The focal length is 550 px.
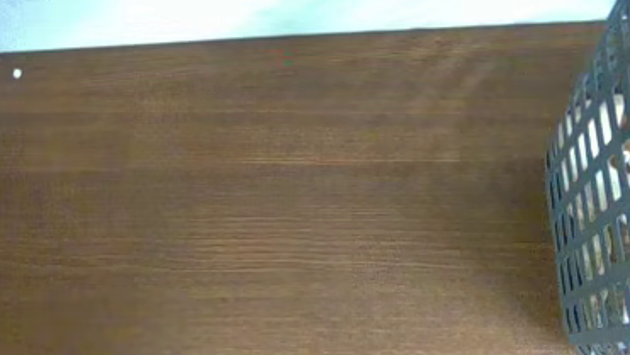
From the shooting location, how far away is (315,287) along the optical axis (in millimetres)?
501

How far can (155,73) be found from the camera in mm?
597

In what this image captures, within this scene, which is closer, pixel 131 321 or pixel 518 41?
pixel 131 321

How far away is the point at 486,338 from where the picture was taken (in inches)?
18.65

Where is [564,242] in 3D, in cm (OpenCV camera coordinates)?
(20.3, 5.3, 45.2)

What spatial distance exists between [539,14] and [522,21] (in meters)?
0.018

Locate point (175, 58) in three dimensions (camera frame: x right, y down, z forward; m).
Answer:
(-0.151, -0.128, 0.601)

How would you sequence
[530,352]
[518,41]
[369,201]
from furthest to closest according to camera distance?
[518,41], [369,201], [530,352]

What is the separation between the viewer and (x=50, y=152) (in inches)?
22.59

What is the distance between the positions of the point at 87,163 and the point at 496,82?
1.388 feet

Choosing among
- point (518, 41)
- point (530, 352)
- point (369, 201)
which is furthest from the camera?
point (518, 41)

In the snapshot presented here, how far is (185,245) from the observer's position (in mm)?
526

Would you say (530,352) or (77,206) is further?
(77,206)

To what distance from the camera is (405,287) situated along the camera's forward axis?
19.47 inches

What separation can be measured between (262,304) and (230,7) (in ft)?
0.958

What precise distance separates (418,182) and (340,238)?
92mm

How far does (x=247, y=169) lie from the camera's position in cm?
54.9

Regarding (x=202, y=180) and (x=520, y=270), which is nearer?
(x=520, y=270)

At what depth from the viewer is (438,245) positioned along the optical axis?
50.6cm

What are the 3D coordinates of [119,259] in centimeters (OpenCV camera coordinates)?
(-19.0, 7.9, 52.6)

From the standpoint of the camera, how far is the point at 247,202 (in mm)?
536

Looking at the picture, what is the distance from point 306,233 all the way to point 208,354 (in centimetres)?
14.3

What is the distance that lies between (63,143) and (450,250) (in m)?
0.409
